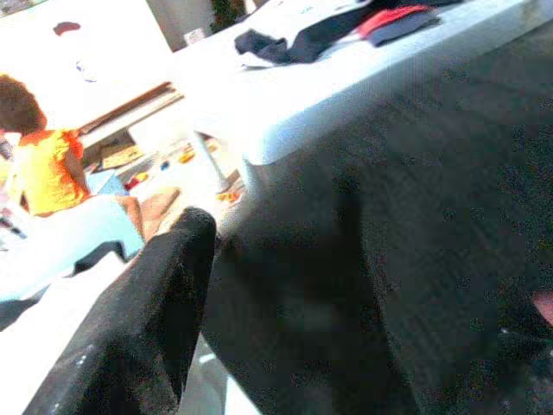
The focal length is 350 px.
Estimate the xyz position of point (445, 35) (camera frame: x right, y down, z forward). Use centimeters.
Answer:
(17.4, -18.4, 36.5)

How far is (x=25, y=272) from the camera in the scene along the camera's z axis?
0.57 meters

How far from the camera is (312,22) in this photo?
44.1 centimetres

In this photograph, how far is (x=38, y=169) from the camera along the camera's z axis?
3.909 ft

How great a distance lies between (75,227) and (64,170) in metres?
0.76

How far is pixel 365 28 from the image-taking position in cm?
42.6

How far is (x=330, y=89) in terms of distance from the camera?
1.139ft

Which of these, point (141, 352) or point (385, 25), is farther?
point (385, 25)

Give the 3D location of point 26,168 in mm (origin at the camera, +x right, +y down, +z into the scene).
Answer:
(-871, -143, 1190)

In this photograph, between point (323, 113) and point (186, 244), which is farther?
point (323, 113)

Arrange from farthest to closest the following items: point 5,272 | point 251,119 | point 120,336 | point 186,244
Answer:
point 5,272, point 251,119, point 186,244, point 120,336

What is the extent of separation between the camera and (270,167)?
0.36 meters

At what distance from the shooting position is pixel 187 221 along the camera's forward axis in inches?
3.45

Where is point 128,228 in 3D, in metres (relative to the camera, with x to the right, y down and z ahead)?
(-0.287, 0.036, 0.658)

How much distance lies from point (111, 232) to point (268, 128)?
440mm

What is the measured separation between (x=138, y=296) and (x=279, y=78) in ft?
1.31

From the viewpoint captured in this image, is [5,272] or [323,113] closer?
[323,113]

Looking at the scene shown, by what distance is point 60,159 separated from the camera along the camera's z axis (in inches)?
47.38

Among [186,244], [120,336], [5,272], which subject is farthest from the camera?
[5,272]

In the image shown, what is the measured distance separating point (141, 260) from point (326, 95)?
311 mm

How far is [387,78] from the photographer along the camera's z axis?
1.182 ft

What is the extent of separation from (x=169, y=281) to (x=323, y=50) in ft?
1.48

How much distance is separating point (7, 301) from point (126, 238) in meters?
0.20
